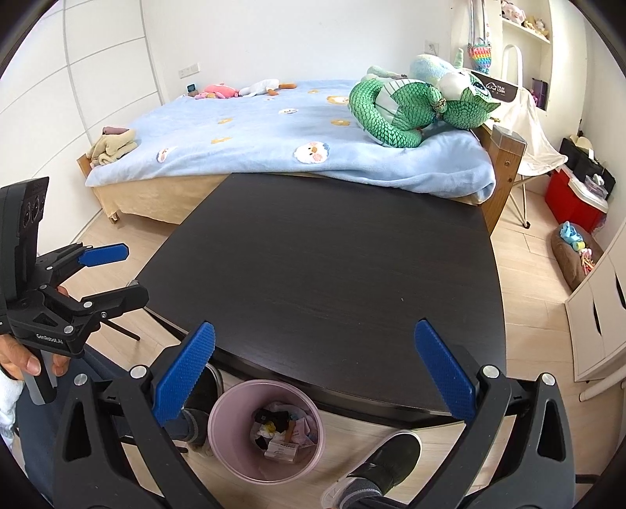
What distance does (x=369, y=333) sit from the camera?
263 millimetres

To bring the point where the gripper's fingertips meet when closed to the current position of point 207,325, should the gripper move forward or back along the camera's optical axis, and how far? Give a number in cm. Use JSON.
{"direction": "back", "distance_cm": 2.8}

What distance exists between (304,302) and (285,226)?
0.153 m

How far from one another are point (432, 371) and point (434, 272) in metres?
0.258

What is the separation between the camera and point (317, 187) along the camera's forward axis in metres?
0.484

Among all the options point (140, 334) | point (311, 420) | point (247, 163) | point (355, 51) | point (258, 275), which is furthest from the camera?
point (355, 51)

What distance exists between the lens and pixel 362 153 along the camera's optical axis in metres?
0.473

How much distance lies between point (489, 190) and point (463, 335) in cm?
29.8

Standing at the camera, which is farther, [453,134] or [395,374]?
[453,134]

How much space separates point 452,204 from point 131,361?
1055 mm

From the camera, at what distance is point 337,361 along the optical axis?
0.799 feet

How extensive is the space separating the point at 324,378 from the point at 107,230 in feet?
5.637

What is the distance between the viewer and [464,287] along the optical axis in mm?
286

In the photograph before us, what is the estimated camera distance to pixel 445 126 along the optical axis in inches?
20.36

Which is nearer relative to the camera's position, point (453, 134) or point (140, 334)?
point (453, 134)

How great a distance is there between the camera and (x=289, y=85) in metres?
1.265

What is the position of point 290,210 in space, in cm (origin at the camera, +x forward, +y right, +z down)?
(43.7, -4.0, -8.1)

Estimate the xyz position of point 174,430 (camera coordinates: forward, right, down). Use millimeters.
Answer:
(323, -276, 354)

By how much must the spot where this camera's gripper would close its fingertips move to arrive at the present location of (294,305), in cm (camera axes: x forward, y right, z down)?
(16.9, -2.5, 2.9)

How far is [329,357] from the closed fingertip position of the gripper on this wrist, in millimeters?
143

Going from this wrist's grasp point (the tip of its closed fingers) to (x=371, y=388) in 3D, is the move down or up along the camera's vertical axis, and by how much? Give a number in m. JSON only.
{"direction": "down", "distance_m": 0.105}

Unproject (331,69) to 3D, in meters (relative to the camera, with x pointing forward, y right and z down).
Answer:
(1.204, 0.123, -1.173)

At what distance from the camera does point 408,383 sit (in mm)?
215

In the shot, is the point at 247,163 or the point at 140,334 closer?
the point at 247,163

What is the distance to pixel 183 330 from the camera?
0.939 feet

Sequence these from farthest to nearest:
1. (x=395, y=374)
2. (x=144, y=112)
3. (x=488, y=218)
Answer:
(x=144, y=112)
(x=488, y=218)
(x=395, y=374)

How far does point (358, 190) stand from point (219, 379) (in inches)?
23.81
